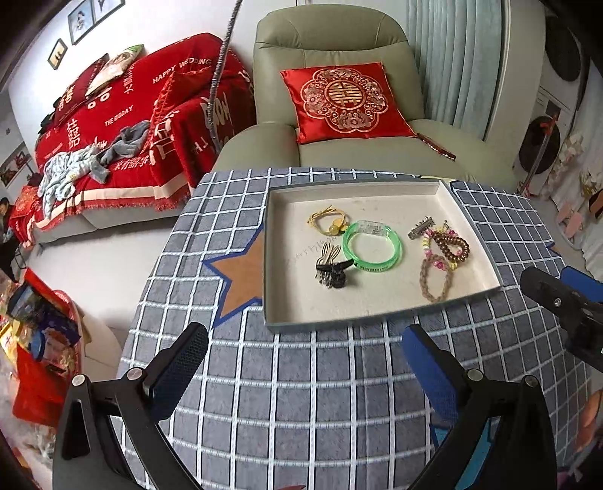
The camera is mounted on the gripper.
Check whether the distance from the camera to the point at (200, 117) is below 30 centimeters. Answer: No
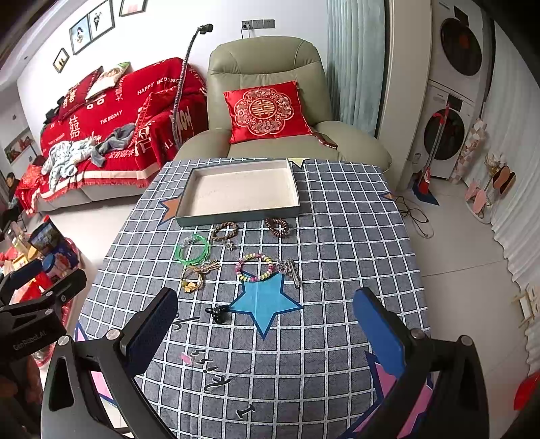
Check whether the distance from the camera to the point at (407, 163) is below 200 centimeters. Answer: Yes
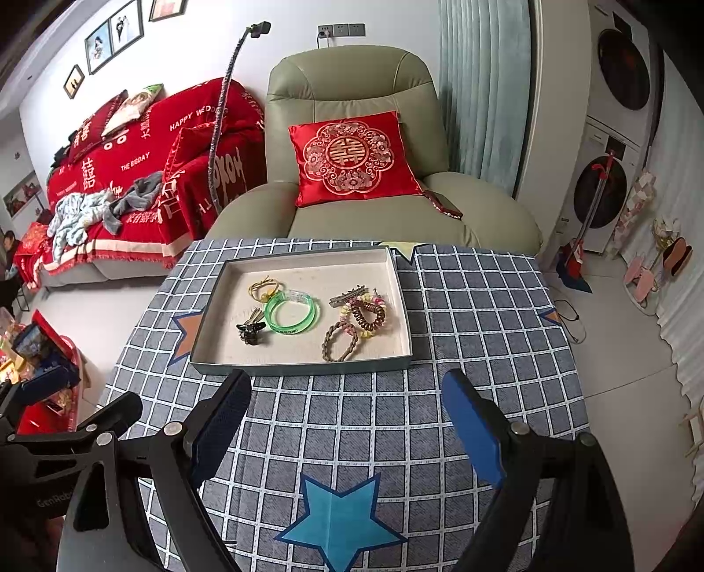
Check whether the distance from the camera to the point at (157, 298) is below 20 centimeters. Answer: No
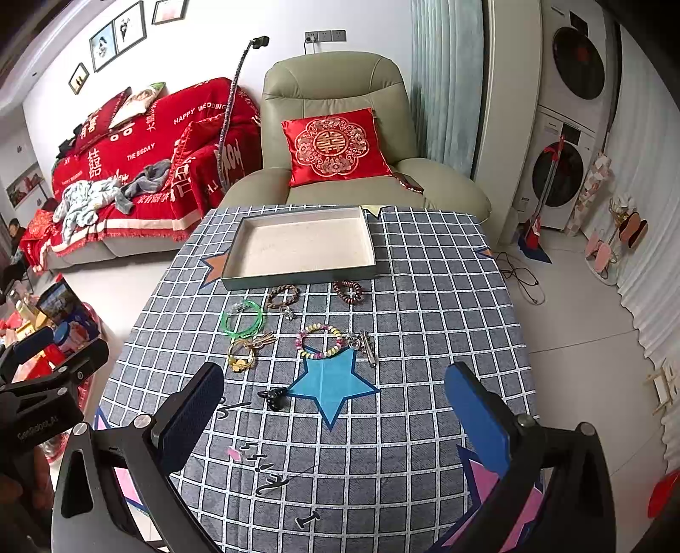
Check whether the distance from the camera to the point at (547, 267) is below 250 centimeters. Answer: Yes
